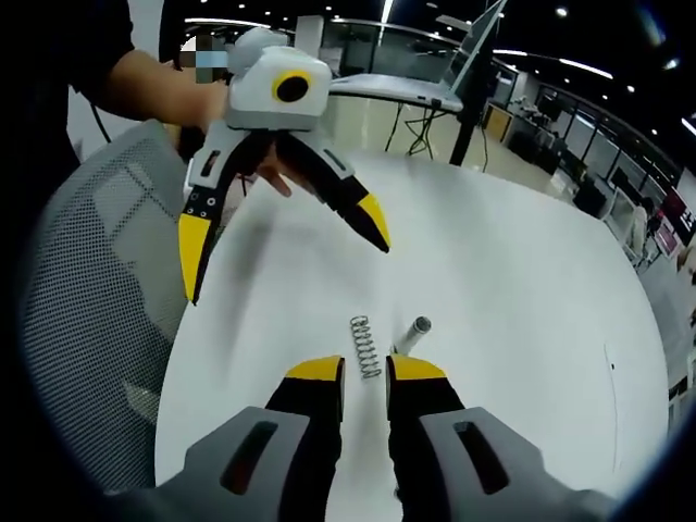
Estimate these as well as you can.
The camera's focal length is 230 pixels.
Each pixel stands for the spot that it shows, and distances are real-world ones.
How far do you reckon the spot at column 538, row 212 is from the spot at column 376, row 273?
Answer: 44.6 cm
i need the depth for the spot at column 256, row 294
Answer: 20.2 cm
Depth check: which is nearer the camera, the spot at column 525, row 350 or the spot at column 538, row 212?
Answer: the spot at column 525, row 350
How far back from the spot at column 306, row 145 is the spot at column 413, row 102 along the optical axis?
Answer: 13.9 cm
Depth of the spot at column 346, row 179 from the viewer?
Answer: 17.9 cm
What's the distance from my viewpoint to the spot at column 376, row 273?
Answer: 23.6 cm
Find the distance between the spot at column 306, row 145 and the spot at column 346, row 179.
Answer: 4.5 cm
